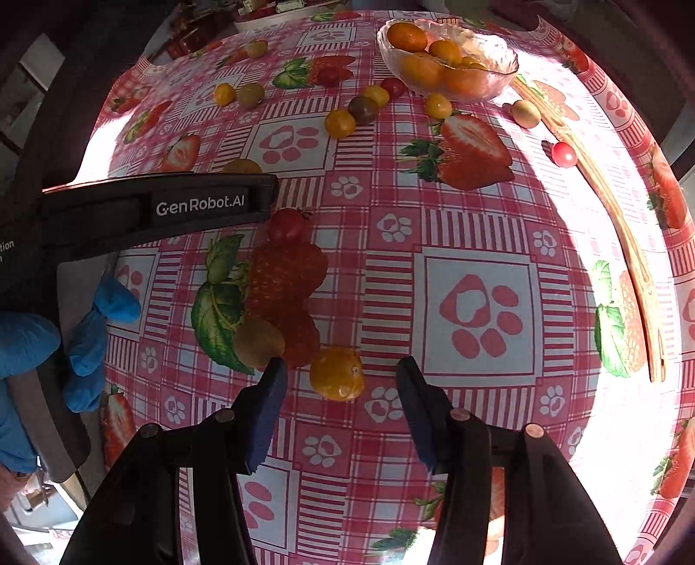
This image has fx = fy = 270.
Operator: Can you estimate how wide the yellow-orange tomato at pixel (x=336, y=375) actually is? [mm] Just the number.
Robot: 24
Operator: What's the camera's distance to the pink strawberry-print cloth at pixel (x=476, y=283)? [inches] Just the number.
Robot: 5.1
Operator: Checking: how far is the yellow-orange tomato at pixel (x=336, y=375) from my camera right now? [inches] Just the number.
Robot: 4.3
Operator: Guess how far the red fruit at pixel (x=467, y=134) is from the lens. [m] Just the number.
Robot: 0.156
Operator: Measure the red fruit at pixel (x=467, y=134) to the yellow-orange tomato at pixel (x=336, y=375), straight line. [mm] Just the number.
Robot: 187
